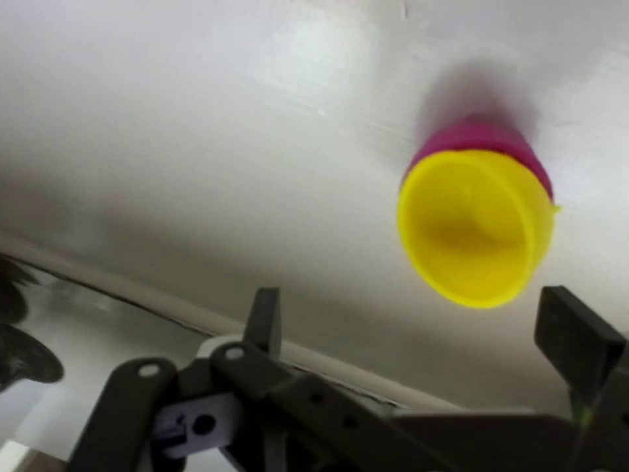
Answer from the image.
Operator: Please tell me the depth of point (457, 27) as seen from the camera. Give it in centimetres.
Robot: Point (457, 27) sits about 17.8 cm away.
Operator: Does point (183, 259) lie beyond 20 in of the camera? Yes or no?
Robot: No.
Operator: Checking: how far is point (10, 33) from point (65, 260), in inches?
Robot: Roughly 6.3 in in a straight line.
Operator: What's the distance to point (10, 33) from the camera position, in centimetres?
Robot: Roughly 23.6 cm.
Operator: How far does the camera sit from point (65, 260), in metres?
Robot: About 0.344 m.
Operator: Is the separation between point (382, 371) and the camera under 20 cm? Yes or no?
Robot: No.
